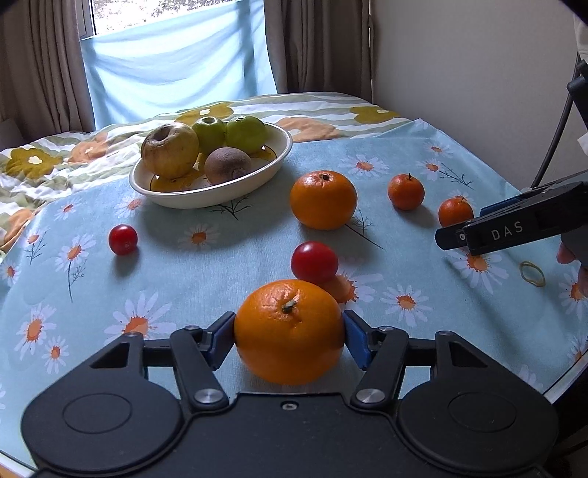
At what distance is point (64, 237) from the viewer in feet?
0.850

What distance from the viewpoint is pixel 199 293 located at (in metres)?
0.198

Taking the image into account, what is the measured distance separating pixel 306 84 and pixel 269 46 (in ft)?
0.999

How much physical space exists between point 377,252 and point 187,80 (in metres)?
1.574

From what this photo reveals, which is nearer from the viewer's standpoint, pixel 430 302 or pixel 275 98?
pixel 430 302

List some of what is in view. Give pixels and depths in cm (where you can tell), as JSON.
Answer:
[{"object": "yellow rubber band", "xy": [531, 273]}, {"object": "daisy-print tablecloth", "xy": [422, 154], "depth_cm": 34.2}]

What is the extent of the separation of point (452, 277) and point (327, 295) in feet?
0.422

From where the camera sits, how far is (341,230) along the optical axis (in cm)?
23.8

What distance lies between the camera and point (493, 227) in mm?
130

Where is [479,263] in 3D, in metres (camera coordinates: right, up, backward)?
(0.170, -0.007, -0.202)

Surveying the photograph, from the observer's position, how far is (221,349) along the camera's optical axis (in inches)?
4.41

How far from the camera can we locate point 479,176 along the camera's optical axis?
0.297 m

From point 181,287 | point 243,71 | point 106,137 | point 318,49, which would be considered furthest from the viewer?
point 243,71

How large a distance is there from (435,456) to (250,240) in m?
0.214

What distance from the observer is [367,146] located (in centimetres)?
35.8

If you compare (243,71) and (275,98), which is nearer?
(275,98)

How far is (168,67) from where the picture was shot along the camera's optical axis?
3.816ft

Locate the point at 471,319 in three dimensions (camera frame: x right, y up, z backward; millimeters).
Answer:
(134, -48, -165)
